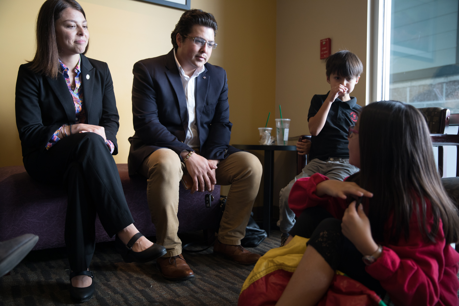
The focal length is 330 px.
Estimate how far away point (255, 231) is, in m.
1.767
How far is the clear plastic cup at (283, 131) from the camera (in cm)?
236.7
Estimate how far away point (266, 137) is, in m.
2.295
